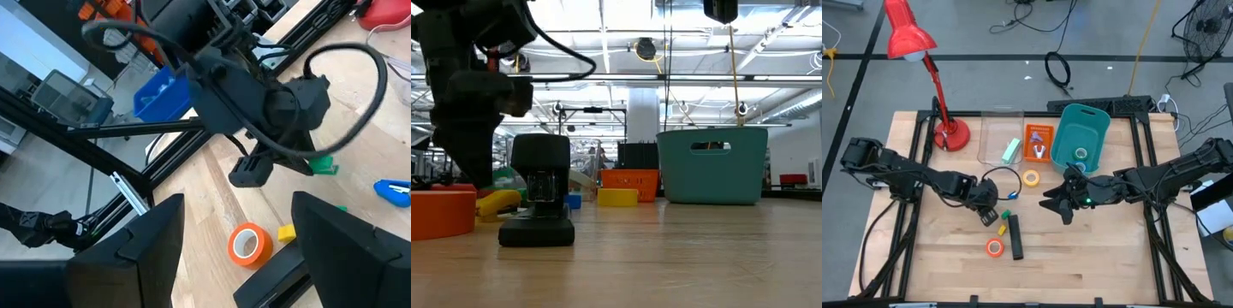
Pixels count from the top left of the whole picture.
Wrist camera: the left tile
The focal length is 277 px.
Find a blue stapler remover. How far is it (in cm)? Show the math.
Position in the image: (394, 193)
Endpoints: (394, 180), (394, 205)
Size in pixels = 205 − 180 = 25 px
Actual size ≈ 3.0 cm
Depth = focal length × actual size ÷ size in pixels = 277 × 3.0 ÷ 25 = 33.2 cm
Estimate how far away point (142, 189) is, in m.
0.656
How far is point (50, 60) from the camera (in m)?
4.258
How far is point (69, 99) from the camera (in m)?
3.151
